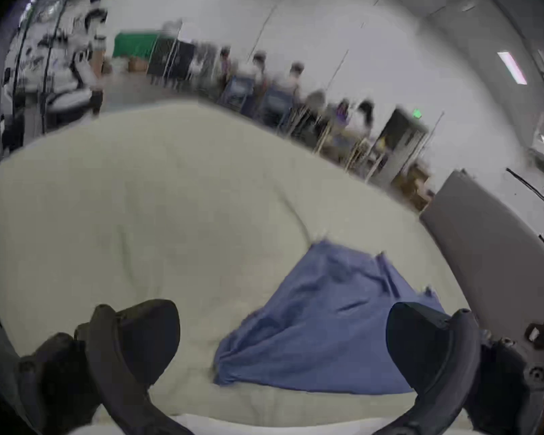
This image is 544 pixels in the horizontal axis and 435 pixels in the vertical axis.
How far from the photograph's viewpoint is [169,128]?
0.797 meters

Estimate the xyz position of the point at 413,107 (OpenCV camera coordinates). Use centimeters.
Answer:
(445.1, -349.5, 426.6)

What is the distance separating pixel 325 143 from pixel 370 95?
3790 millimetres

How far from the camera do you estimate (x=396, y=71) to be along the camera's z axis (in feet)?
12.532

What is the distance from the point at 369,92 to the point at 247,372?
6.511m

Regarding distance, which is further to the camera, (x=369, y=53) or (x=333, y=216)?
(x=369, y=53)

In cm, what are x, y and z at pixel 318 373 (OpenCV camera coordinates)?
(7.8, 28.0, 26.2)

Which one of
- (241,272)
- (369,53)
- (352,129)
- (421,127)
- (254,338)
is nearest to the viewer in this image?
(254,338)

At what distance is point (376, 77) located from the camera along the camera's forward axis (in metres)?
4.134

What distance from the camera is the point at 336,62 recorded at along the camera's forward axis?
4165mm

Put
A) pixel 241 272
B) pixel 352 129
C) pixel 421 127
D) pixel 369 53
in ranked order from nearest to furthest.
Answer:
pixel 241 272 → pixel 352 129 → pixel 369 53 → pixel 421 127

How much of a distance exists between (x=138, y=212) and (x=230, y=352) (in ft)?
1.160

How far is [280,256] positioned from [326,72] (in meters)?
6.071

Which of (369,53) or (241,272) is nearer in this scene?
(241,272)

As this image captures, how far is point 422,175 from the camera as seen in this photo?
5.210 metres

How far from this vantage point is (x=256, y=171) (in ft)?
2.612

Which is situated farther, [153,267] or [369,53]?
[369,53]

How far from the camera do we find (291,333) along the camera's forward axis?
1.028ft

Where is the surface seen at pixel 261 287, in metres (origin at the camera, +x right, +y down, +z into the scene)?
(-0.022, 0.145, 0.382)

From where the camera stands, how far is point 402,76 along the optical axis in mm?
3849

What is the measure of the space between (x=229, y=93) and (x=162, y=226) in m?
3.366

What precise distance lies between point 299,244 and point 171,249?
1.119ft

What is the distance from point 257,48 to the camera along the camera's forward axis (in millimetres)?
4303
